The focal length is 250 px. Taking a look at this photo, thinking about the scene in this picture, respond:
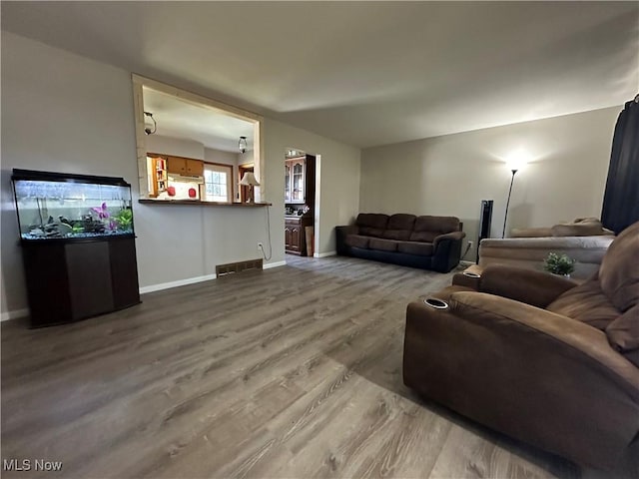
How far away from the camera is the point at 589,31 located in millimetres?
2051

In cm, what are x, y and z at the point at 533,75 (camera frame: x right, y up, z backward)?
(229, 176, -272)

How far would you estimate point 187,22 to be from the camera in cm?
201

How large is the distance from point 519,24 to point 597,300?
2138mm

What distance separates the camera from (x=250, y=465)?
108 cm

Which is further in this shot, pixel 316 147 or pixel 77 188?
pixel 316 147

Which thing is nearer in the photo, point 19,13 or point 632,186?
point 19,13

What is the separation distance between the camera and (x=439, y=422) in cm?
132

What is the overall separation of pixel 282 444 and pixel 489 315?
1.11 meters

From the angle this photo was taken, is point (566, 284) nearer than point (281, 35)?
Yes

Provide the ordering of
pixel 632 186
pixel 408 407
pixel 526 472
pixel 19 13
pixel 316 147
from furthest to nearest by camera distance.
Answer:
pixel 316 147 → pixel 632 186 → pixel 19 13 → pixel 408 407 → pixel 526 472

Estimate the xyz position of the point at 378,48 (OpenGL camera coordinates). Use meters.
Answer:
(0.54, 1.73, -2.30)

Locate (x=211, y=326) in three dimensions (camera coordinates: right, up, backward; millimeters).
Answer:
(-977, -788, -2293)

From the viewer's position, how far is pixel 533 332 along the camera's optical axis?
3.34 feet

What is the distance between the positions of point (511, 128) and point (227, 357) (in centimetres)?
543

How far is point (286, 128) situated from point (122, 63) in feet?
7.87

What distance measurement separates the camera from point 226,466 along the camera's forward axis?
1.07 metres

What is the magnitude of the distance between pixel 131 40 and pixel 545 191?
5773 mm

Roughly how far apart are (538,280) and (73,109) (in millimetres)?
4271

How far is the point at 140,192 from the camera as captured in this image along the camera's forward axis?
300cm

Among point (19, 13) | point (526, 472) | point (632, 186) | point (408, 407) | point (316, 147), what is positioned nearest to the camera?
point (526, 472)

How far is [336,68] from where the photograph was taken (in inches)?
104

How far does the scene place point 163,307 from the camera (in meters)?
2.69
